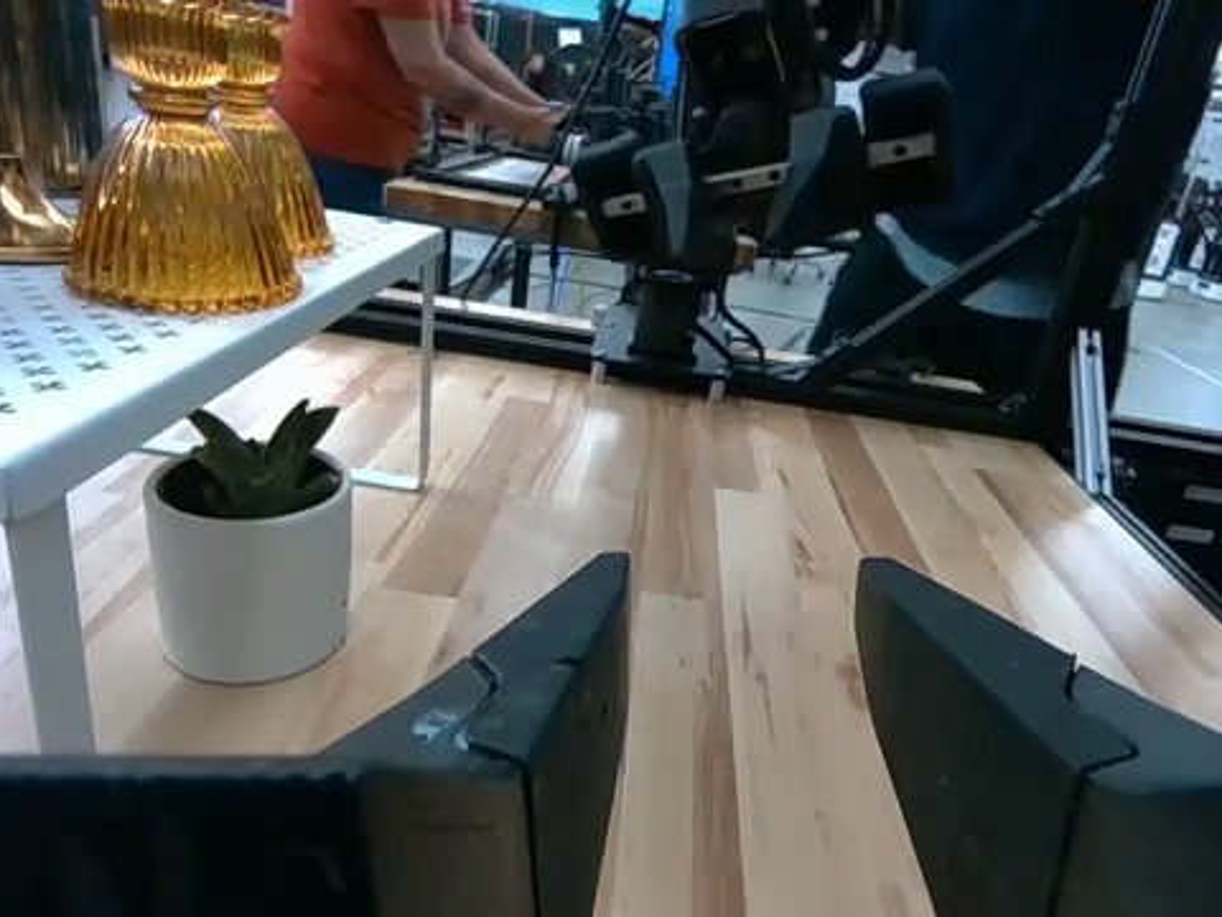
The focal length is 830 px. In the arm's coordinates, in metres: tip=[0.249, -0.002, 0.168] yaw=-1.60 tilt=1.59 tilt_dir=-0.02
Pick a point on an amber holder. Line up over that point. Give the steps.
Amber holder: pixel (182, 250)
Spot straight below the gripper: below the picture
Offset right in the picture ≈ -0.172 m
Offset up in the picture ≈ 0.168 m
Picture right, in the arm's axes = (cos(yaw), sin(yaw)) = (cos(-1.60), sin(-1.60)) = (-0.029, -1.000)
Picture up, in the arm's axes = (-sin(yaw), cos(yaw)) = (1.000, -0.029)
Move = offset right * picture right + offset up * picture up = -0.172 * (-0.029, -1.000) + 0.168 * (1.000, -0.029) = (0.173, 0.167) m
Goal = tip + move = (0.249, -0.002) + (0.173, 0.167) = (0.422, 0.165) m
Distance to move = sqrt(0.173^2 + 0.167^2) = 0.240 m
Lined up already (within 0.02 m)? 0.240 >= 0.02, so no
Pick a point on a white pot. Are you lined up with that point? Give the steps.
White pot: pixel (250, 574)
Spot straight below the gripper: below the picture
Offset right in the picture ≈ -0.160 m
Offset up in the picture ≈ 0.186 m
Picture right, in the arm's axes = (cos(yaw), sin(yaw)) = (cos(-1.60), sin(-1.60)) = (-0.029, -1.000)
Picture up, in the arm's axes = (-sin(yaw), cos(yaw)) = (1.000, -0.029)
Move = offset right * picture right + offset up * picture up = -0.160 * (-0.029, -1.000) + 0.186 * (1.000, -0.029) = (0.191, 0.155) m
Goal = tip + move = (0.249, -0.002) + (0.191, 0.155) = (0.440, 0.153) m
Distance to move = sqrt(0.191^2 + 0.155^2) = 0.246 m
Lined up (within 0.02 m)? 0.246 >= 0.02, so no
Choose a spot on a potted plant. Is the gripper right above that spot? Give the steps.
Potted plant: pixel (245, 497)
Spot straight below the gripper: below the picture
Offset right in the picture ≈ -0.169 m
Offset up in the picture ≈ 0.203 m
Picture right, in the arm's axes = (cos(yaw), sin(yaw)) = (cos(-1.60), sin(-1.60)) = (-0.029, -1.000)
Picture up, in the arm's axes = (-sin(yaw), cos(yaw)) = (1.000, -0.029)
Move = offset right * picture right + offset up * picture up = -0.169 * (-0.029, -1.000) + 0.203 * (1.000, -0.029) = (0.208, 0.163) m
Goal = tip + move = (0.249, -0.002) + (0.208, 0.163) = (0.457, 0.161) m
Distance to move = sqrt(0.208^2 + 0.163^2) = 0.264 m
Lined up (within 0.02 m)? 0.264 >= 0.02, so no
